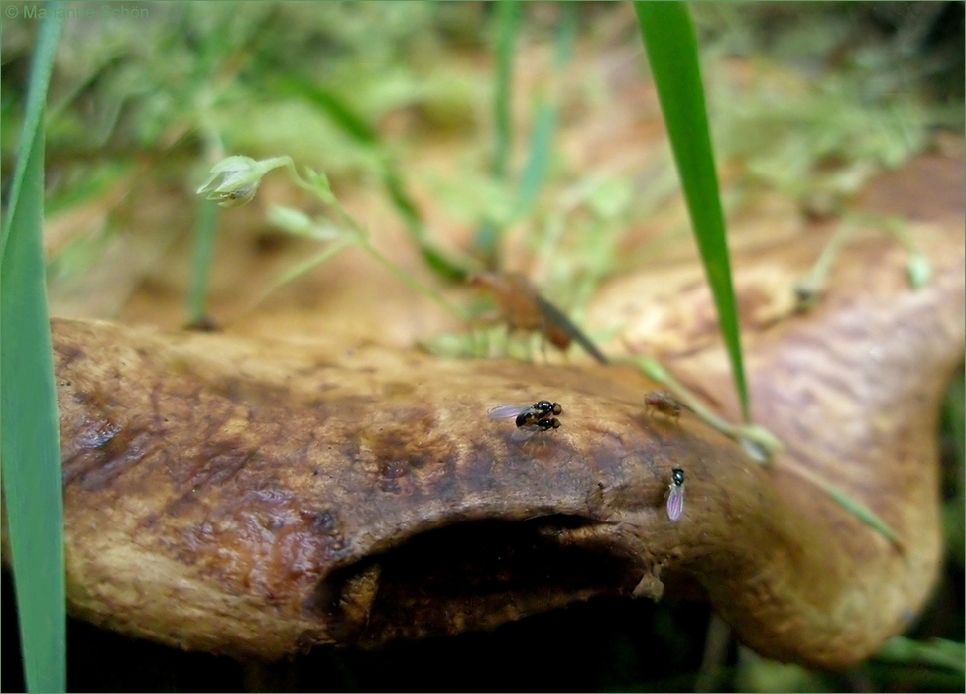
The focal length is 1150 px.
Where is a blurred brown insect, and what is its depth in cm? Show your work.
Pixel: (533, 311)
Endpoints: (475, 275), (606, 362)
Size in the image = √((606 − 475)² + (362 − 275)²) = 157 px
Actual size ≈ 1.2 cm
Depth = focal length × actual size / size in the image = 1150 × 1.2 / 157 = 8.8 cm
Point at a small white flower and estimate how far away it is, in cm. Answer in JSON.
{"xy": [236, 179], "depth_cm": 6.6}
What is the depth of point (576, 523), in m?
0.062
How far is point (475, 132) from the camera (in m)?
0.124
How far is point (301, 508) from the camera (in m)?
0.062
